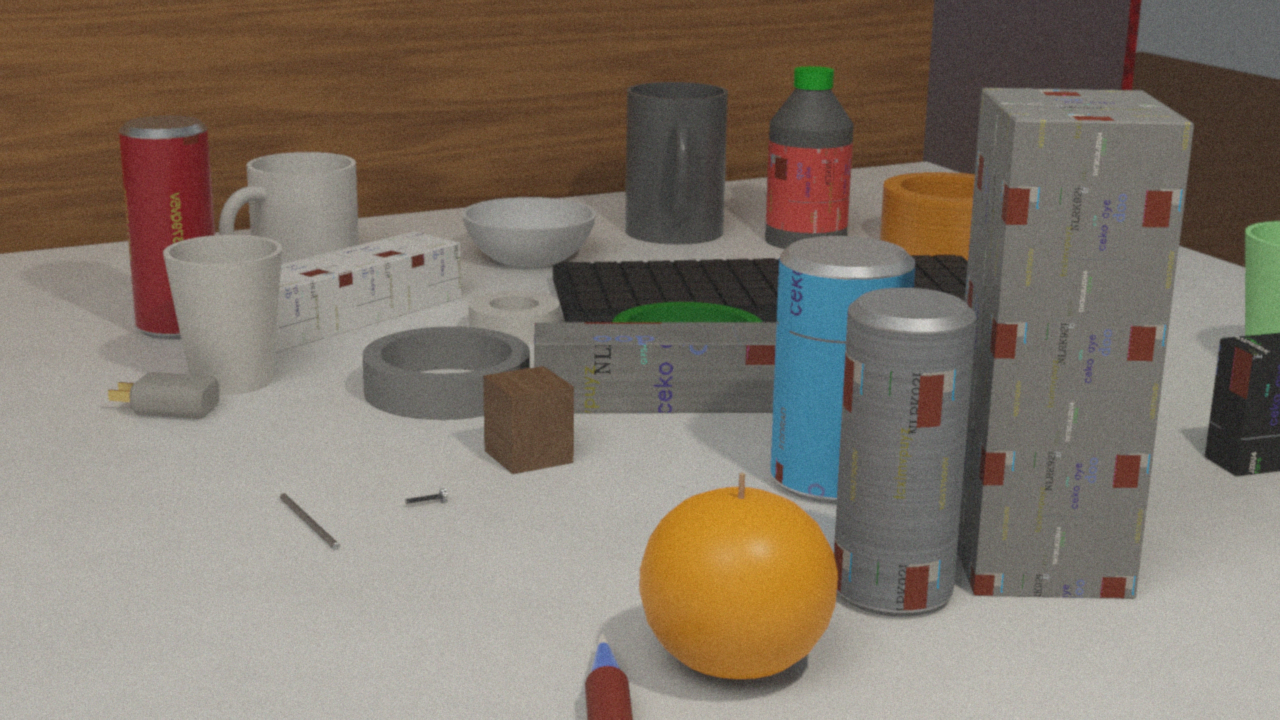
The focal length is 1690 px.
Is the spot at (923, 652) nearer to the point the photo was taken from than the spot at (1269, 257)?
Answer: Yes.
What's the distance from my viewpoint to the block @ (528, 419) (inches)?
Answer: 34.1 inches.
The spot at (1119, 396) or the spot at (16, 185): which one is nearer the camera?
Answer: The spot at (1119, 396).
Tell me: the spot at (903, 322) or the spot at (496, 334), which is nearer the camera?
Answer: The spot at (903, 322).
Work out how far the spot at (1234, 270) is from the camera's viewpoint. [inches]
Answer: 49.7 inches.
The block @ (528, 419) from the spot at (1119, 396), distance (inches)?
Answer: 11.8 inches.
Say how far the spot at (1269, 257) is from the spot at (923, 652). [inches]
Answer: 16.4 inches.
